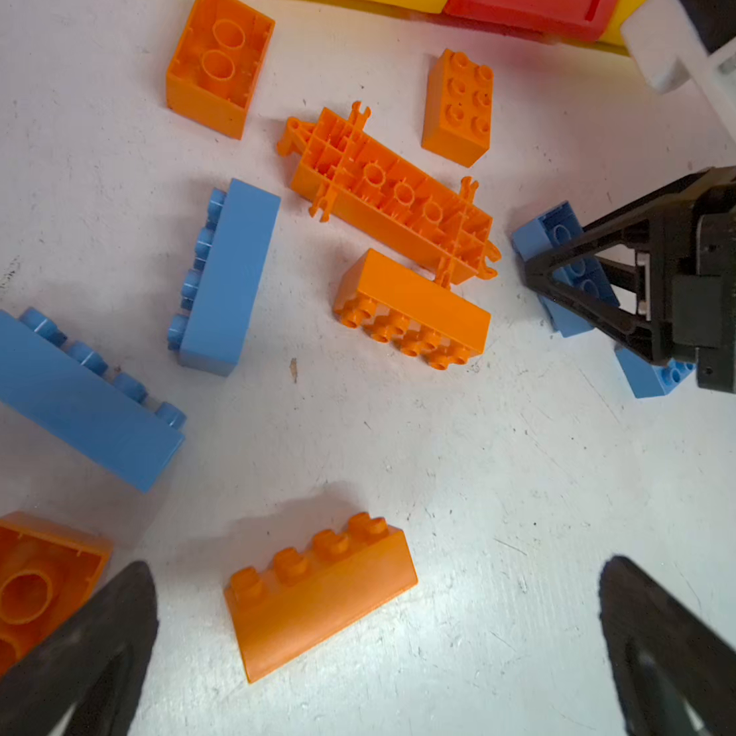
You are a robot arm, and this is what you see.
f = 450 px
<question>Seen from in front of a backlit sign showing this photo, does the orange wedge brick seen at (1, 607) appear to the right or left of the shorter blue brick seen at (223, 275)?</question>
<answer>Left</answer>
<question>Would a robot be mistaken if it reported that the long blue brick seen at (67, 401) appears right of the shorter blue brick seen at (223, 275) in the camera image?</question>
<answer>Yes</answer>
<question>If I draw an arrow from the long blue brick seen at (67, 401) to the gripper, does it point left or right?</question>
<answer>Right</answer>
